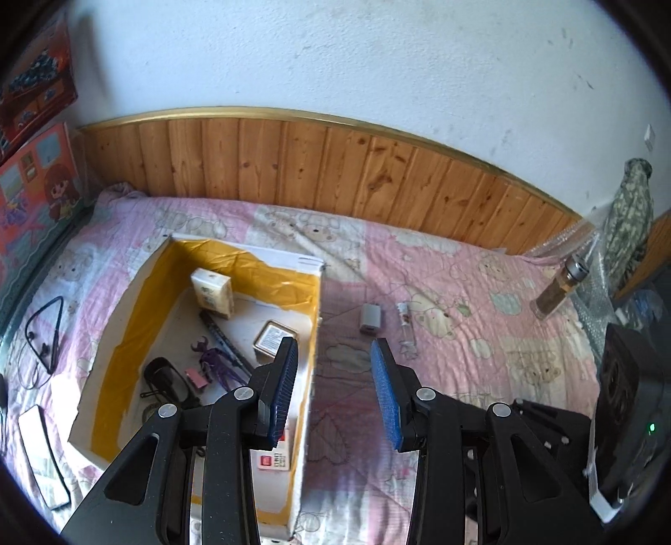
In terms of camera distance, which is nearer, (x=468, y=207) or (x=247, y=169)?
(x=247, y=169)

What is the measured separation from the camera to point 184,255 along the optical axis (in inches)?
12.91

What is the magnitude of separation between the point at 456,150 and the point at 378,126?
18.3cm

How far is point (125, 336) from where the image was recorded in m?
0.23

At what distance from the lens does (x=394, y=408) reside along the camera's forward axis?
0.07m

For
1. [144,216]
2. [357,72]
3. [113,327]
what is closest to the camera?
[113,327]

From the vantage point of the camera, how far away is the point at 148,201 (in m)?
0.50

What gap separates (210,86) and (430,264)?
609 mm

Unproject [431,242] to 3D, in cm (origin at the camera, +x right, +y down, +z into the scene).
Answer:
(24.5, -8.8, 60.5)

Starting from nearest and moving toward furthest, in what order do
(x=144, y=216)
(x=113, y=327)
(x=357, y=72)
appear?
1. (x=113, y=327)
2. (x=357, y=72)
3. (x=144, y=216)

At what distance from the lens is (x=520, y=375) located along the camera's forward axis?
38.0cm

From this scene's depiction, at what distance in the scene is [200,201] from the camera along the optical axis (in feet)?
1.74

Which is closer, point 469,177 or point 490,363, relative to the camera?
point 490,363

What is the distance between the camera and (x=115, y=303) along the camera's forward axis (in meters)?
0.33

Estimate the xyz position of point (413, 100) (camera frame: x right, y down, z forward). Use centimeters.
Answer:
(16.1, -34.8, 40.5)

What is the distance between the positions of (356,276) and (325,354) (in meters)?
0.17

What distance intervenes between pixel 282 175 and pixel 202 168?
196 millimetres

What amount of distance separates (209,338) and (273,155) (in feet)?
1.26

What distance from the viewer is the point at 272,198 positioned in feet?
1.89

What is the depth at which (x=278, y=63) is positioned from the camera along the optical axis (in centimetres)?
35.5

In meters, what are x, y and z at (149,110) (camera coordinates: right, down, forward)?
(-0.415, -0.382, 0.385)

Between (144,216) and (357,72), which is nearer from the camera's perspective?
(357,72)

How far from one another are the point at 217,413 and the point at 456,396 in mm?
386
